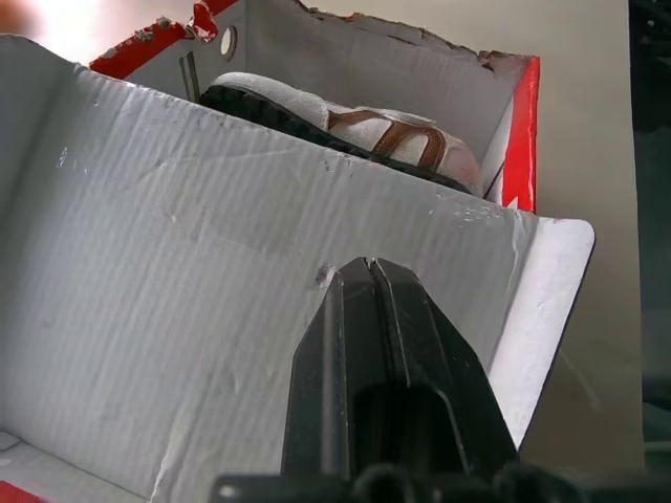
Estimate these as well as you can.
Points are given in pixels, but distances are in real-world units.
Compute the norm of the vector from the spot at (x=283, y=379) to the spot at (x=321, y=18). Answer in a sentence.
Answer:
The straight-line distance between the spot at (x=283, y=379) and the spot at (x=321, y=18) is 20.5 cm.
How far into the scene is the shoebox located at (x=210, y=314), counting from the camera? Answer in a sentence.
Answer:
The estimated depth of the shoebox located at (x=210, y=314) from the camera is 13.1 cm.
